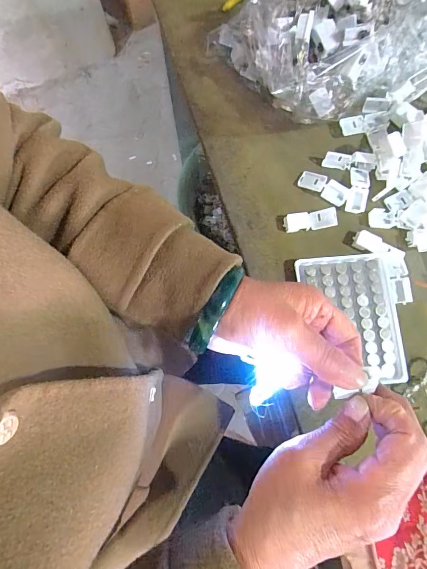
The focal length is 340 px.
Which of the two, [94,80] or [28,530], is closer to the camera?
[28,530]

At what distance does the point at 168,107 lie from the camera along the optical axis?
1.138 metres

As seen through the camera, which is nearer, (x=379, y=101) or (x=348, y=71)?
(x=348, y=71)

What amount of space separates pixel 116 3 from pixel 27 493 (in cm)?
135.9

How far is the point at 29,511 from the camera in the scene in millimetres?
157

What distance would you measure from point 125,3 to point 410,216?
46.11 inches

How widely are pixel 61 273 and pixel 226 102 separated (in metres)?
0.291

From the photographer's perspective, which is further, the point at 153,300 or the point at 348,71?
the point at 348,71

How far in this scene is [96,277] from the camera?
0.780 feet

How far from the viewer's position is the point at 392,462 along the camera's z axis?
0.188 meters

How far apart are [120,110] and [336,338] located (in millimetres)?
1195

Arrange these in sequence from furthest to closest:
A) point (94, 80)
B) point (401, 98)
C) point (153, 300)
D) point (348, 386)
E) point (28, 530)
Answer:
1. point (94, 80)
2. point (401, 98)
3. point (153, 300)
4. point (348, 386)
5. point (28, 530)

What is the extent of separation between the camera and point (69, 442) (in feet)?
0.595

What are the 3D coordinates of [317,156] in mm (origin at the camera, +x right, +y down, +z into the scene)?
(115, -142, 381)

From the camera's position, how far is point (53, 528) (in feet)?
0.519

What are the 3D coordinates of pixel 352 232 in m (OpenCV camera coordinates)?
(0.149, -0.056, 0.369)

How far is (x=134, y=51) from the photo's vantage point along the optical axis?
1141mm

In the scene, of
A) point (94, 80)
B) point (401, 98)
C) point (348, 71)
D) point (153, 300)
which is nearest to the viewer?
point (153, 300)

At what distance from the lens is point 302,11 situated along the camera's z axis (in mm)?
304

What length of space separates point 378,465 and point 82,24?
1.389 meters

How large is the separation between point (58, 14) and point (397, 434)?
1.309 metres

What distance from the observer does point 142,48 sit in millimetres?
1165

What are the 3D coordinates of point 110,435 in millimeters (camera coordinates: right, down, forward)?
(-58, 85, 194)
